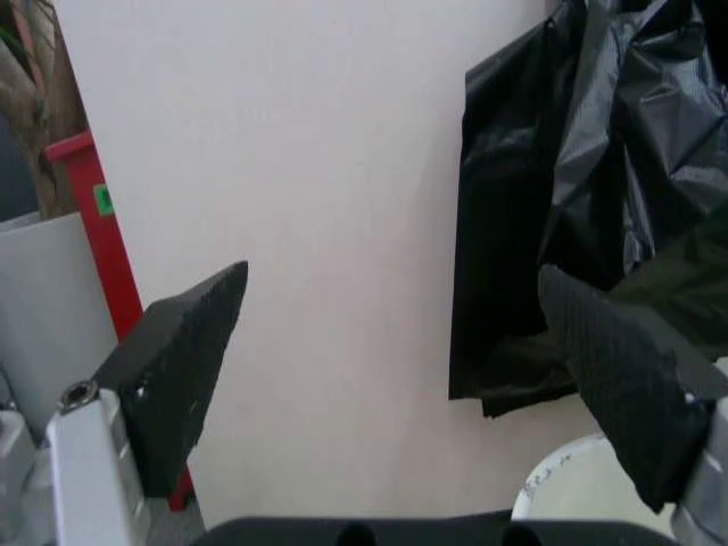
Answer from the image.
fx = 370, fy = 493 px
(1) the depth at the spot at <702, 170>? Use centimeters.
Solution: 38.7 cm, roughly.
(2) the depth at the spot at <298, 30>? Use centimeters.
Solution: 43.2 cm, roughly.
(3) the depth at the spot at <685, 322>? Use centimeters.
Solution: 41.6 cm, roughly.
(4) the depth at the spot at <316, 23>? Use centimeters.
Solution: 42.9 cm, roughly.
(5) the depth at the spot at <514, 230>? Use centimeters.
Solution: 40.6 cm, roughly.
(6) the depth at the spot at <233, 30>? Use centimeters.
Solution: 43.4 cm, roughly.
